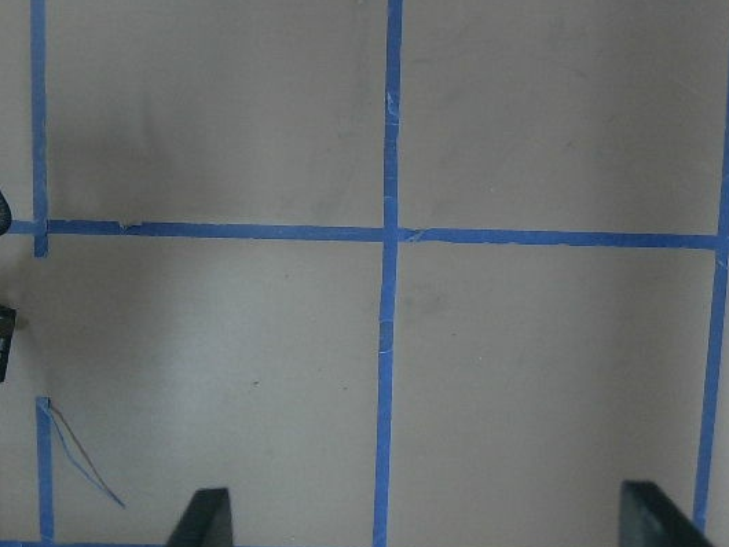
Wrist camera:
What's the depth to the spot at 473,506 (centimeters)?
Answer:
47.5 cm.
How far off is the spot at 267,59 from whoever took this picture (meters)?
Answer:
0.440 m.
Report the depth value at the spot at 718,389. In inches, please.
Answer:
18.3 in.
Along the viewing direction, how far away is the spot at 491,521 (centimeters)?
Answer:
47.7 cm.
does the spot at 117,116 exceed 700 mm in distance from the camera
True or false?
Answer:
False.
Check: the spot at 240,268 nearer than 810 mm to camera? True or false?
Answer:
True.
